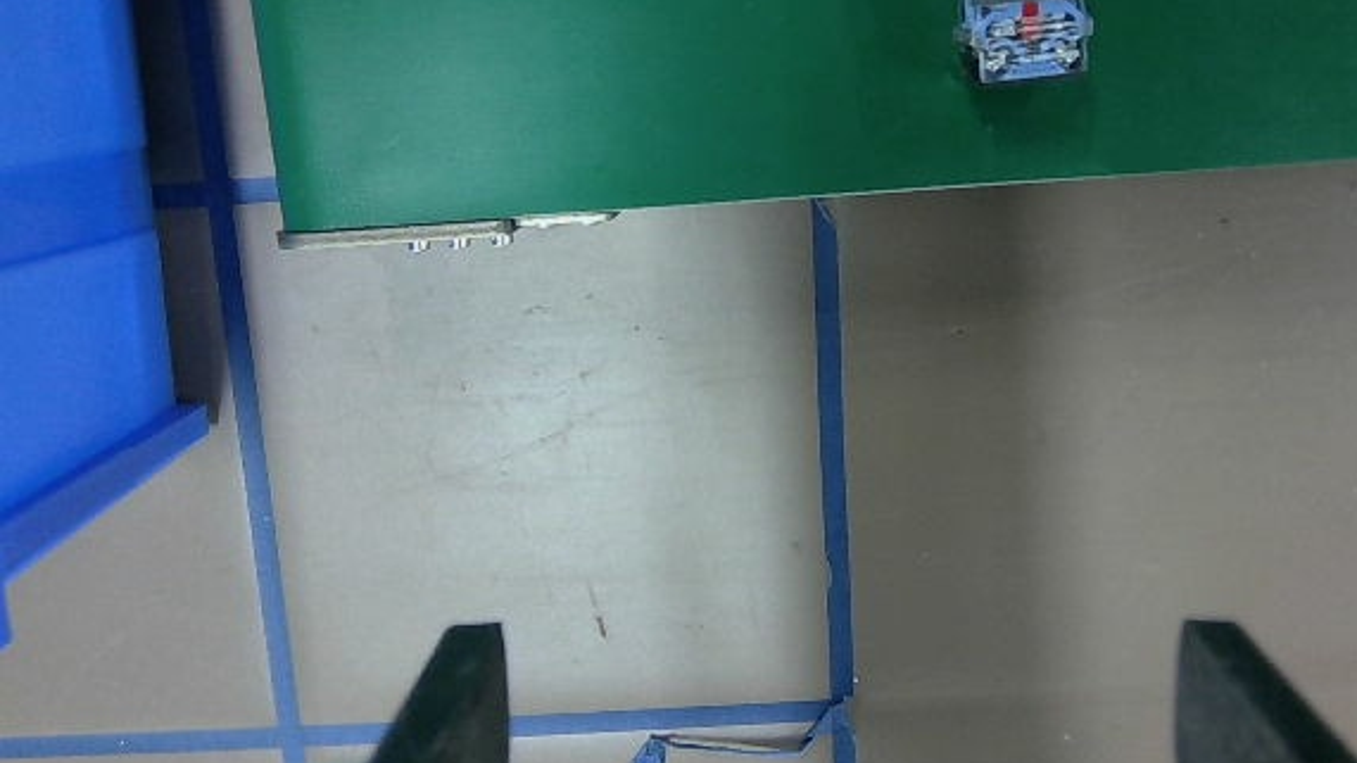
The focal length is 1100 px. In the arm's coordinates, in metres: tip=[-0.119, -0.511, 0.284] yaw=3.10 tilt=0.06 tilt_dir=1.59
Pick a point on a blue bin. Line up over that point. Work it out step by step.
Blue bin: at (91, 421)
Spot straight below the gripper: (795, 277)
Error right in the image ≈ -0.247 m
Error up in the image ≈ -0.035 m
Image right, in the arm's axes = (cos(yaw), sin(yaw)) = (cos(3.10), sin(3.10)) = (-0.999, 0.042)
Image up, in the arm's axes = (-sin(yaw), cos(yaw)) = (-0.042, -0.999)
Move = error right × image right + error up × image up = -0.247 × (-0.999, 0.042) + (-0.035) × (-0.042, -0.999) = (0.248, 0.025) m
New position = tip + move = (-0.119, -0.511) + (0.248, 0.025) = (0.129, -0.486) m
Distance to move = √(0.248² + 0.025²) = 0.249 m
Lined up already (within 0.02 m)? 0.249 ≥ 0.02, so no
